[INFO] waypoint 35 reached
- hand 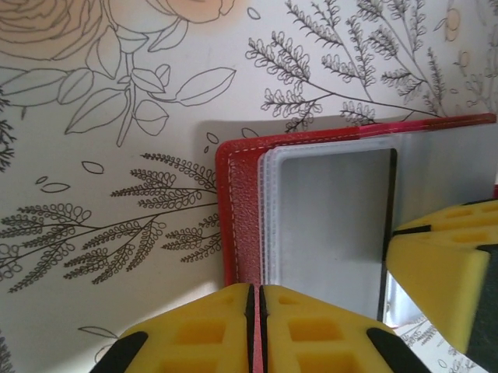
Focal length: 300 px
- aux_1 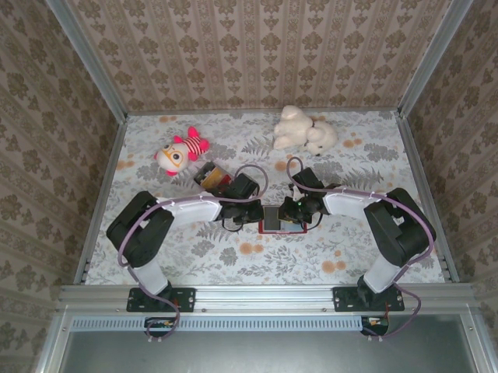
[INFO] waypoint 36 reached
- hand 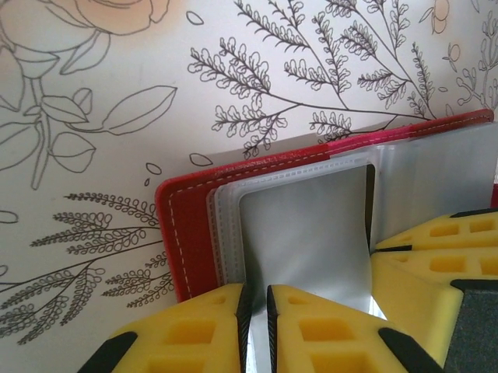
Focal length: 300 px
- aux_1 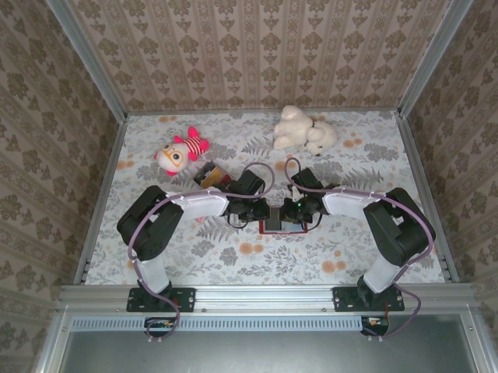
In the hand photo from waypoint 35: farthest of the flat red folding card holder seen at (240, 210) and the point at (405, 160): the point at (405, 160)
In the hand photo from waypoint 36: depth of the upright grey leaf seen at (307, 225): 102mm
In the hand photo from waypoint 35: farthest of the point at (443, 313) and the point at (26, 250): the point at (443, 313)
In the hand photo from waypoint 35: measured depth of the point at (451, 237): 106mm
